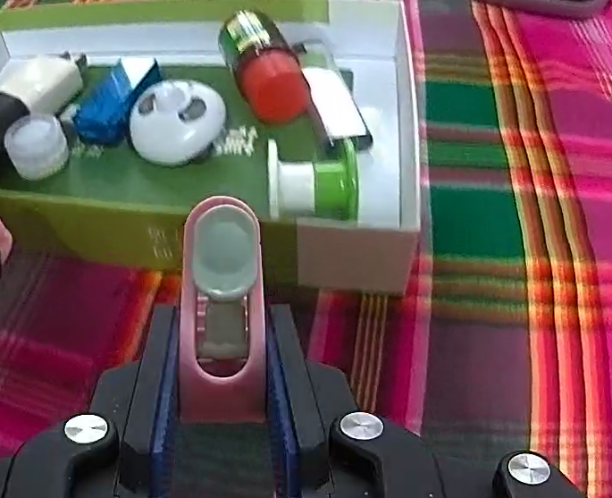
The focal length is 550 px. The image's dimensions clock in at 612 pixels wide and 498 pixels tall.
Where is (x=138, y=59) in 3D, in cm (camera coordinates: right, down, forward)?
(-9.2, -10.6, 28.4)

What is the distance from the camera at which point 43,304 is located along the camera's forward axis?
0.189 m

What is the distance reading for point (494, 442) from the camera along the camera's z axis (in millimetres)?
158

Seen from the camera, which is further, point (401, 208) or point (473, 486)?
point (401, 208)

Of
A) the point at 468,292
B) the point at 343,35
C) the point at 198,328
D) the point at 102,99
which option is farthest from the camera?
the point at 343,35

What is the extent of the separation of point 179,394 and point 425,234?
0.422 ft

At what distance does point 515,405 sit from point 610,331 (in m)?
0.049

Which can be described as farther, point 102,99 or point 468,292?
point 102,99

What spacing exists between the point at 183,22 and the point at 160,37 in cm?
1.7

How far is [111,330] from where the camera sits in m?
0.183

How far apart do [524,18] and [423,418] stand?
0.265m

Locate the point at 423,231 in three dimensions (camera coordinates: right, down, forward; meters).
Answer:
(0.045, -0.006, 0.209)

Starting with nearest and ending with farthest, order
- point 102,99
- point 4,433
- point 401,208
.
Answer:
point 4,433 < point 401,208 < point 102,99

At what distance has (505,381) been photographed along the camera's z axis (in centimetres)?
17.1

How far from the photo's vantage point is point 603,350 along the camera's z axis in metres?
0.174

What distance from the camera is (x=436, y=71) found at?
0.273 meters

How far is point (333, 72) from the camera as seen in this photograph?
25.1 centimetres

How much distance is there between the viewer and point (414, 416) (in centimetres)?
16.5

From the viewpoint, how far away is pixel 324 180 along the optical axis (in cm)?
18.9

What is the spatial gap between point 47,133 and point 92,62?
8.7cm

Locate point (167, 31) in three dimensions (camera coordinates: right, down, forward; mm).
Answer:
(-73, -117, 274)
